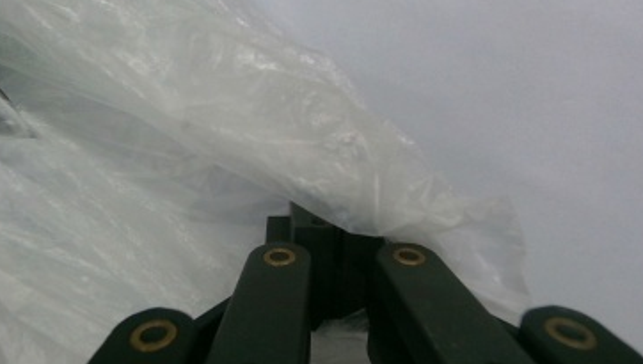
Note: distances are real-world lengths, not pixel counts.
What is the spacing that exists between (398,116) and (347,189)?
0.133 ft

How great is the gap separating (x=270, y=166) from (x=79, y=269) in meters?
0.07

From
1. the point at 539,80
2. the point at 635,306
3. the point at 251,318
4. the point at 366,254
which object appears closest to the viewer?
the point at 251,318

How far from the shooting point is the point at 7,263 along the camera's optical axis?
0.371 ft

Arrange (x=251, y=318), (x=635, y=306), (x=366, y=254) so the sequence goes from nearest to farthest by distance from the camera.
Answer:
1. (x=251, y=318)
2. (x=366, y=254)
3. (x=635, y=306)

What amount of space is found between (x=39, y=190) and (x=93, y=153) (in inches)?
0.81

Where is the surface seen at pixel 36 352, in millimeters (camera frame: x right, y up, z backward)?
(-79, -47, -101)

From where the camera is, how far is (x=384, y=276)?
0.07 meters

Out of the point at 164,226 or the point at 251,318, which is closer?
the point at 251,318

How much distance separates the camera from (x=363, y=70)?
0.413 feet

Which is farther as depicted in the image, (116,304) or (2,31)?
(2,31)

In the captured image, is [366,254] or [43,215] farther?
[43,215]

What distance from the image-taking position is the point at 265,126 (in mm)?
111

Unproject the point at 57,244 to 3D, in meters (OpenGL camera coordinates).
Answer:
(-0.082, -0.019, -0.115)

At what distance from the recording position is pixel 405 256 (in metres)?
0.08

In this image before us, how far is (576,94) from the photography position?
12.2 cm

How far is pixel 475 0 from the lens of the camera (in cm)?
13.4

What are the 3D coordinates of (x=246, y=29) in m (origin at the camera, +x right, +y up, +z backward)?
(-0.025, 0.051, -0.127)

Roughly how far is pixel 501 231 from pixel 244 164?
68 millimetres

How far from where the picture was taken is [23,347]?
0.336ft

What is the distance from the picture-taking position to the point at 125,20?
0.13 meters

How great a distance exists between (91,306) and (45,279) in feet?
0.06

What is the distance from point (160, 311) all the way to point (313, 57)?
88 millimetres
